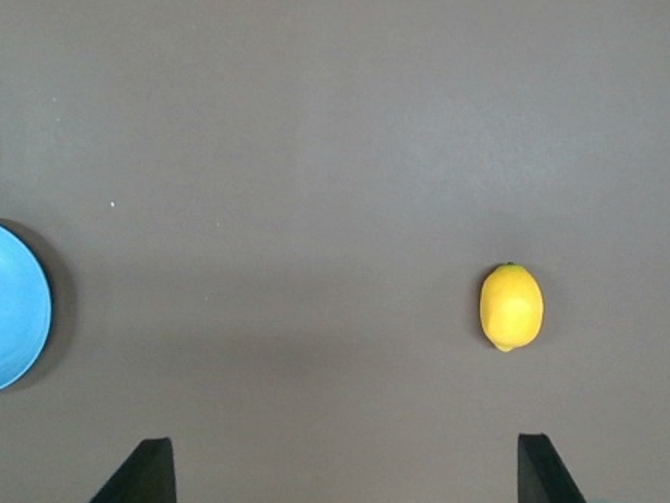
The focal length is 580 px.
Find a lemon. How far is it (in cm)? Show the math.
Position in the image: (512, 306)
Opposite edges: (511, 264), (511, 350)
Size in the image = 350 − 264 = 86 px
Real size ≈ 8.9 cm
Depth = focal length × real size ÷ size in the image = 580 × 8.9 ÷ 86 = 60.0 cm
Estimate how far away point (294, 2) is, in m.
0.621
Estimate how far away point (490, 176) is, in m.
0.633
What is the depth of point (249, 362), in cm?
64.7
